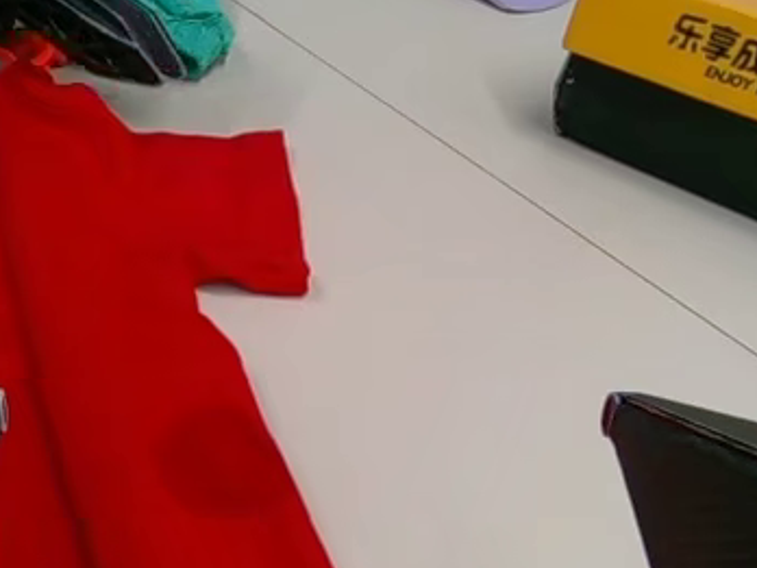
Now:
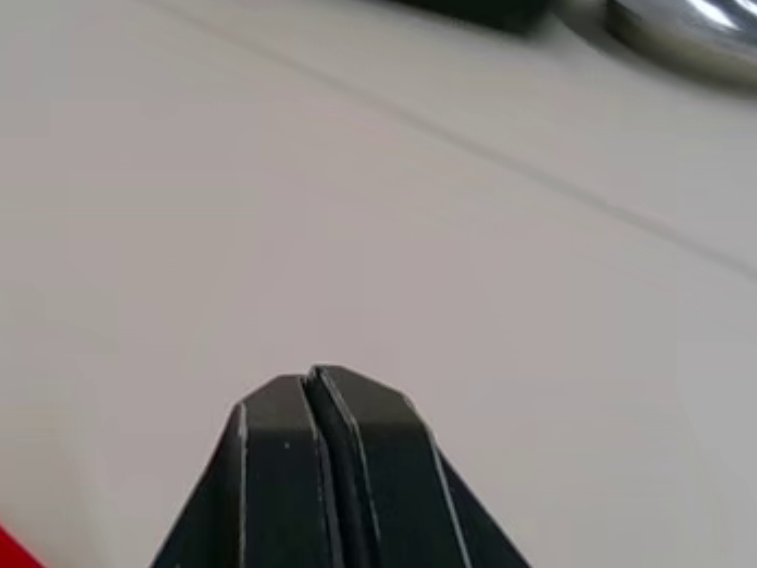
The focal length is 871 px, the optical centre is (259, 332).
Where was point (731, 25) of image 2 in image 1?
out of view
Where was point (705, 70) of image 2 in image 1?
out of view
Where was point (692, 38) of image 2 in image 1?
out of view
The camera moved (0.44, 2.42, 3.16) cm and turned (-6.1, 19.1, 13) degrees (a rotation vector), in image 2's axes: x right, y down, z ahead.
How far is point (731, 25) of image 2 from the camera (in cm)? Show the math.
Same point in image 1: out of view, so can't triangulate
Depth by eye ≈ 47.0 cm
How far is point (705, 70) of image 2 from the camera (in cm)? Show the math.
Same point in image 1: out of view, so can't triangulate
Depth by eye ≈ 42.4 cm
